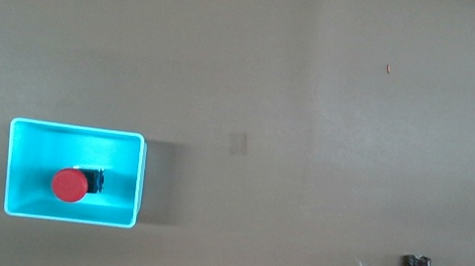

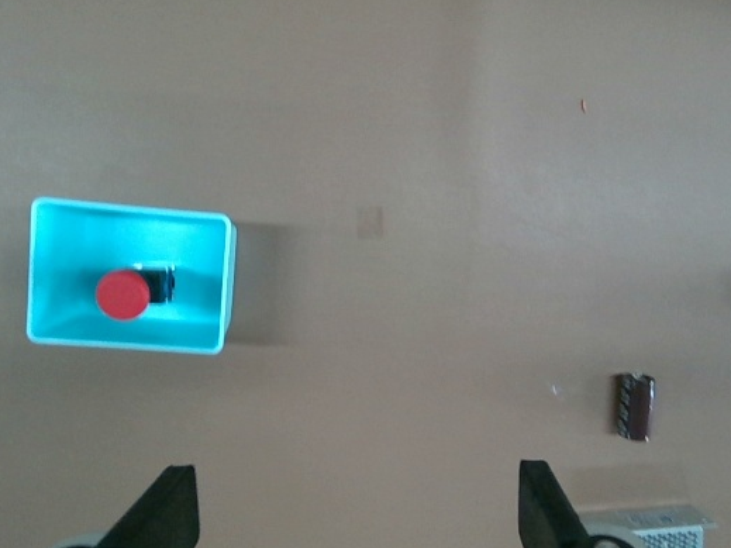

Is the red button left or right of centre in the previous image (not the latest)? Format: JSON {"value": "left"}
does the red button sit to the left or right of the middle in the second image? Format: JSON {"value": "left"}
